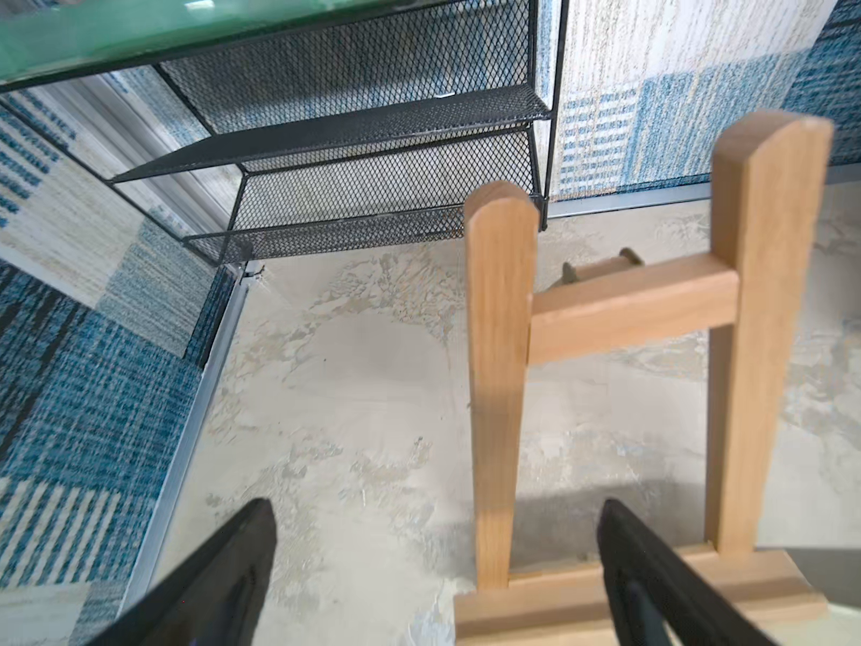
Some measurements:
(1) In the gripper frame, how far must I translate up or down so I'm aligned with the easel? Reply in plain English.
Solution: Roughly 42 mm up.
(2) Given the gripper's current pointing direction, how far ahead of the fingertips is the easel? Reply in plain English.
Solution: Close to 45 mm.
(3) In order to align with the easel, should the arm translate left or right? Reply in plain English.
Solution: right
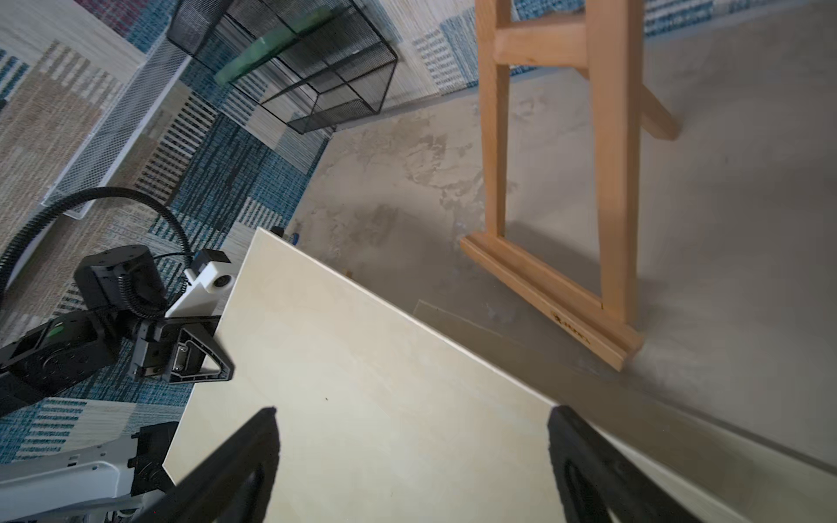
(4) In the gripper frame, how far must I translate up or down so I'm aligned with the easel? Reply in plain English.
Solution: Roughly 112 mm up.
(5) Given the gripper's current pointing direction, how far ahead of the fingertips is the easel? Reply in plain English.
Solution: Close to 106 mm.
(6) In order to align with the easel, should the arm translate left or right? Reply in plain English.
Solution: right
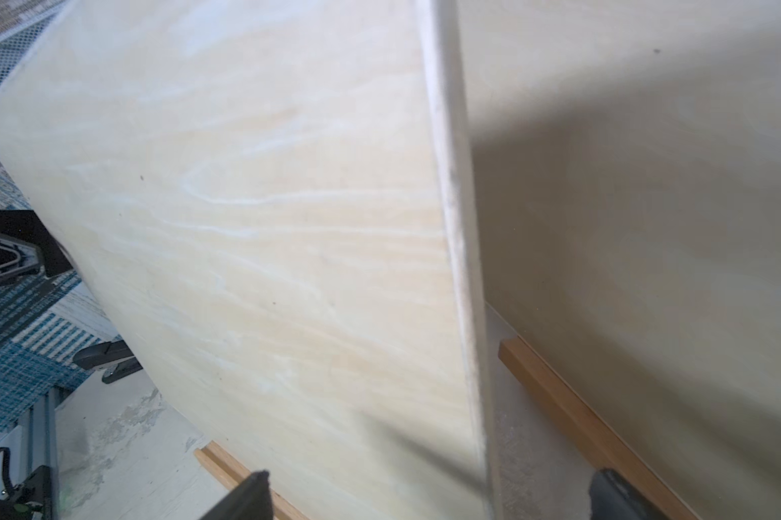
(7) In the gripper frame, how far must I translate up or down so I'm aligned with the board seen at (233, 149)? Reply in plain English.
Solution: Roughly 81 mm up.
(8) Given the gripper's current pointing direction, how far ahead of the fingertips is the board seen at (233, 149)? Reply in plain English.
Solution: Close to 30 mm.
(9) In order to align with the board seen at (233, 149), should the arm translate left or right? Reply in plain English.
Solution: left
